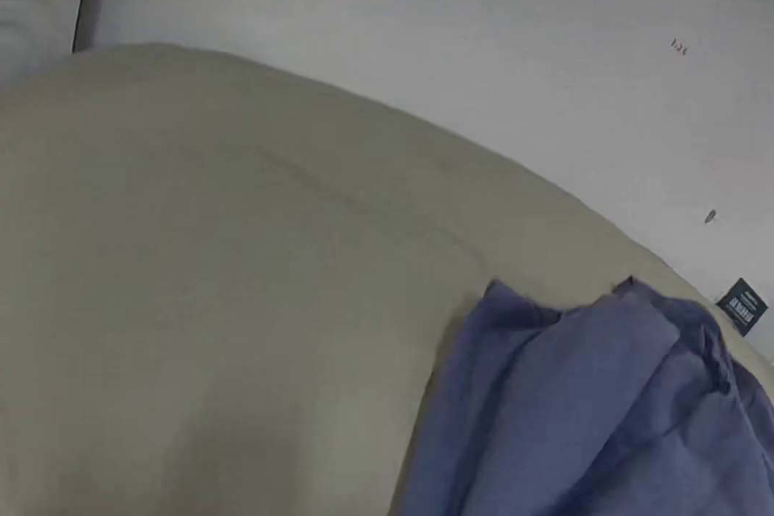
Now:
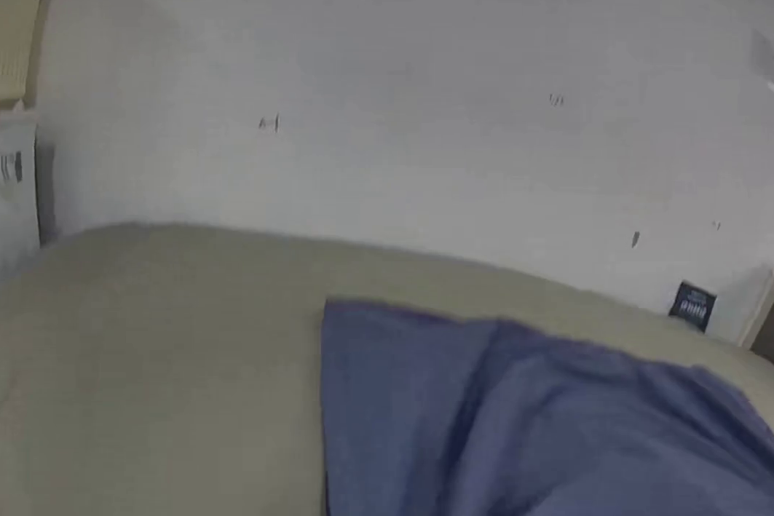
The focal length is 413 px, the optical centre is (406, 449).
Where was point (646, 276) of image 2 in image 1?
[707, 257]
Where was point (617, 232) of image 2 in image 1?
[694, 203]
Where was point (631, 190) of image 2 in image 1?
[723, 168]
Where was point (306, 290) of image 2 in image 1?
[340, 137]
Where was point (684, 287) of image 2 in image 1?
[740, 284]
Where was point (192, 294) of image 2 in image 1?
[208, 112]
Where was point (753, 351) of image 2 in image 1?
out of view
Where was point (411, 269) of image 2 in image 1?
[467, 157]
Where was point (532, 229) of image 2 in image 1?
[607, 165]
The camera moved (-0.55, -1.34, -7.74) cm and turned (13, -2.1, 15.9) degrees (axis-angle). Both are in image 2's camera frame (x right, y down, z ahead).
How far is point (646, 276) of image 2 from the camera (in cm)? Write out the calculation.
Match in image 1: (707, 257)
Lens distortion: too large to triangulate
Depth ≈ 101.1 cm
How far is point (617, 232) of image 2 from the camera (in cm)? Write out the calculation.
Match in image 1: (694, 203)
Lens distortion: too large to triangulate
Depth ≈ 93.0 cm
